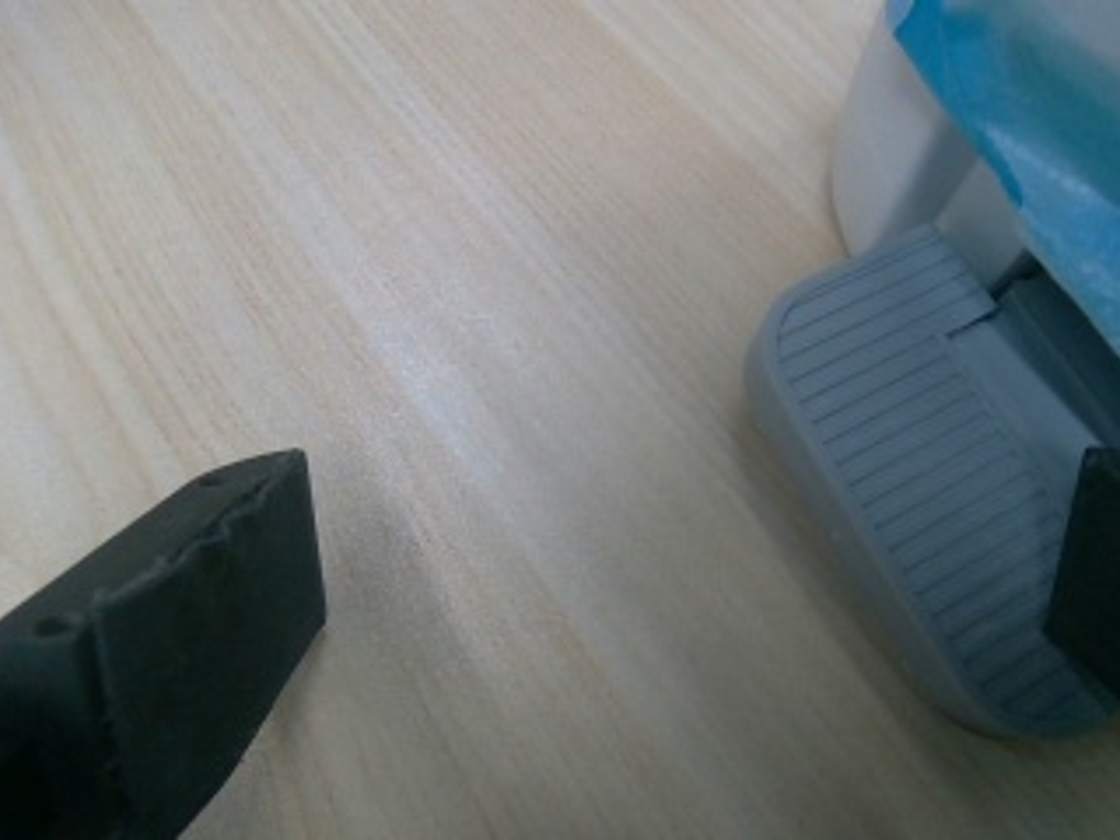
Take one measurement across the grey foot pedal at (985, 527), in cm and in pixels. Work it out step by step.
True span ≈ 6.7 cm
Edge pixels: (831, 270), (1101, 720)
Apparent span = √((1101 − 831)² + (720 − 270)²) = 525 px
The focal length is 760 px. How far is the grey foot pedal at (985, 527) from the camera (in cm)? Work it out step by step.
Depth = focal length × true span / apparent span = 760 × 6.7 / 525 = 9.7 cm
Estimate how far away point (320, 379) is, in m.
0.116
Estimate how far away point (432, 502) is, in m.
0.110
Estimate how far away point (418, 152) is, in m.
0.140
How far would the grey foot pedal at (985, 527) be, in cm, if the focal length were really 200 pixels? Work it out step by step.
Depth = focal length × true span / apparent span = 200 × 6.7 / 525 = 2.6 cm
